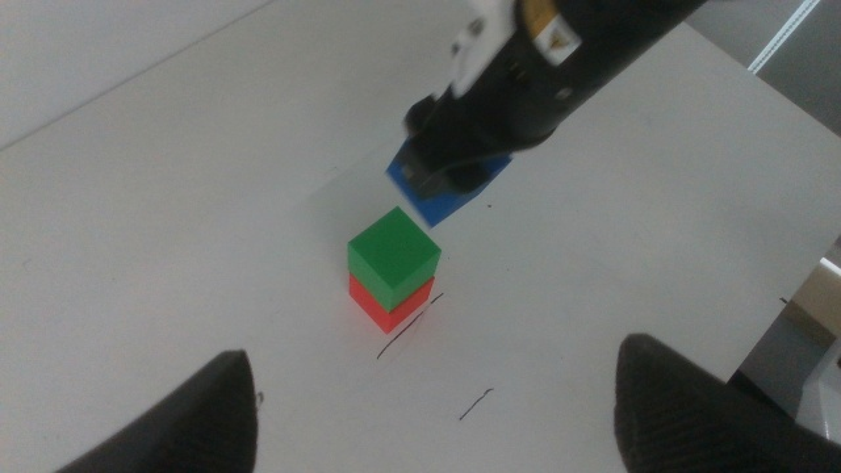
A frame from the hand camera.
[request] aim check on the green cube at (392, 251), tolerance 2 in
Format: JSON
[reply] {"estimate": false}
